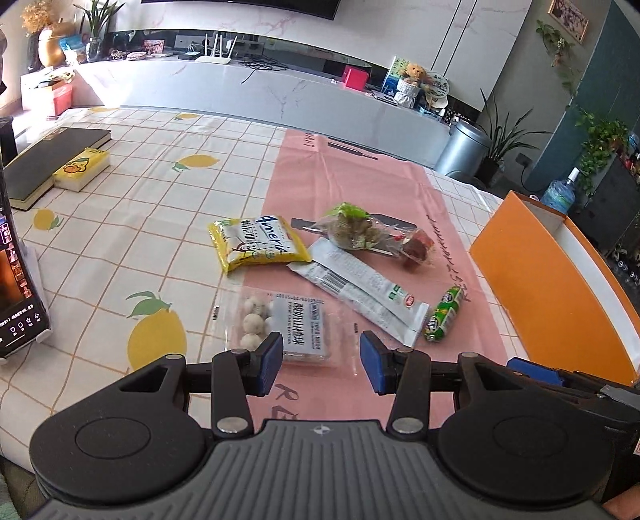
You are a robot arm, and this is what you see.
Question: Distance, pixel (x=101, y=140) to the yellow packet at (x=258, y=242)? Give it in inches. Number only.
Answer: 13.3

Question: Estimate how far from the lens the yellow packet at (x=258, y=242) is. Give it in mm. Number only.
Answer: 280

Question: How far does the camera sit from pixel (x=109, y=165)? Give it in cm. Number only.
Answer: 31.9

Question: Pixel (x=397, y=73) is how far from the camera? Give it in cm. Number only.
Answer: 155.8

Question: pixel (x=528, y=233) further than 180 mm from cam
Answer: yep

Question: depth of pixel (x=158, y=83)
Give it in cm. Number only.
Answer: 130.8

